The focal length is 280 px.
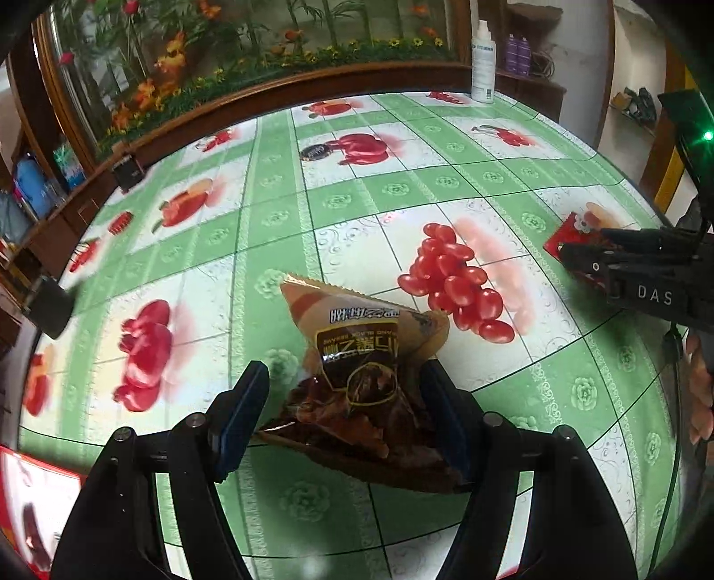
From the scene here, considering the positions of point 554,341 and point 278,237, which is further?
point 278,237

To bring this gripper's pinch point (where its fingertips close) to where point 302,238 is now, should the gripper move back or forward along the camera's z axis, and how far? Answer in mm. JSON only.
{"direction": "forward", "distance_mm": 62}

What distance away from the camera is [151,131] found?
0.799m

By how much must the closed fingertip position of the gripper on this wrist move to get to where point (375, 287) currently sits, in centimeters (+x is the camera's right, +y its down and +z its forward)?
(1.9, -3.8, 2.8)

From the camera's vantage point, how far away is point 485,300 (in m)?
0.143

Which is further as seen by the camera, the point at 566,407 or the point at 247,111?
the point at 247,111

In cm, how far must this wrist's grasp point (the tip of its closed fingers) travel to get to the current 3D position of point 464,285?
8.3

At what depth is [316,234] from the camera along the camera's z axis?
193mm

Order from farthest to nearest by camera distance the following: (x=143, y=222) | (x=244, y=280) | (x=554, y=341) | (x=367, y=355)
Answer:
(x=143, y=222), (x=244, y=280), (x=554, y=341), (x=367, y=355)

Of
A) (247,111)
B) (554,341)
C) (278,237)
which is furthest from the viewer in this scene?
(247,111)

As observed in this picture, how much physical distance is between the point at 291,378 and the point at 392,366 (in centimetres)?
6.5

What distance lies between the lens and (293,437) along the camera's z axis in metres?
0.089

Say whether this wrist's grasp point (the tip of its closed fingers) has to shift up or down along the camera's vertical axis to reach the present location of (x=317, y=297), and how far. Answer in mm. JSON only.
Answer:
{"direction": "up", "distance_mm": 33}

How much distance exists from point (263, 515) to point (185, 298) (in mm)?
151

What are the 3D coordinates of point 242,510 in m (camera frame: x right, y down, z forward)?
(-0.048, 0.102, 0.093)

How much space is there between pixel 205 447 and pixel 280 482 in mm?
55

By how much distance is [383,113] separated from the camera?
1.124ft

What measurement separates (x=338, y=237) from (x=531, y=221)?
0.155m

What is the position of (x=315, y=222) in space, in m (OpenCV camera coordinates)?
(-0.021, -0.053, 0.202)

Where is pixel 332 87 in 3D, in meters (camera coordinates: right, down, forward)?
(-0.044, -0.816, 0.874)

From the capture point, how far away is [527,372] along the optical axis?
114 mm

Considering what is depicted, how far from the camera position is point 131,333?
0.539 ft

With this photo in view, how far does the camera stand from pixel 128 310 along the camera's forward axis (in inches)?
7.05

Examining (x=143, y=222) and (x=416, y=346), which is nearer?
(x=416, y=346)

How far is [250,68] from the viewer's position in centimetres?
79.1

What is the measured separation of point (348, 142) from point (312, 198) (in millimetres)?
119

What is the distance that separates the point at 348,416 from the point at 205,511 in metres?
0.053
